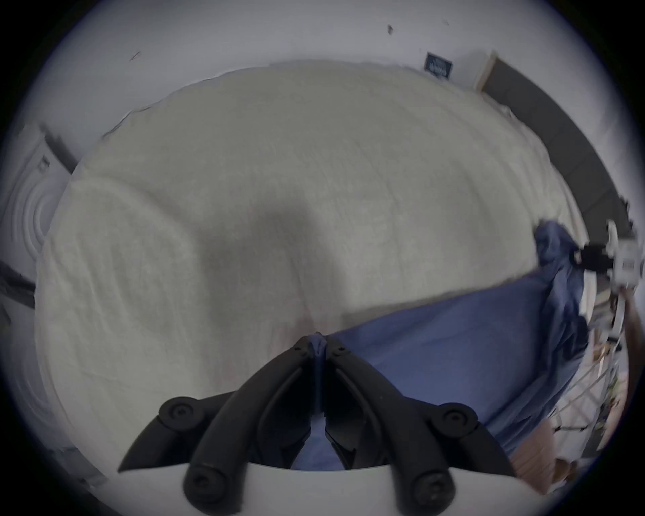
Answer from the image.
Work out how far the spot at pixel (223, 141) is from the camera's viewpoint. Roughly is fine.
That's 20 cm.
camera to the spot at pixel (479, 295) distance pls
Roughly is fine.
Around 15 cm.
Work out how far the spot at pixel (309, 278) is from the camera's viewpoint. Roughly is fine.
It's about 15 cm away.
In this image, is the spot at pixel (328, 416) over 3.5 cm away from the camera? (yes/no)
Yes.
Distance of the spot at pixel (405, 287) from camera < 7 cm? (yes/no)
No.
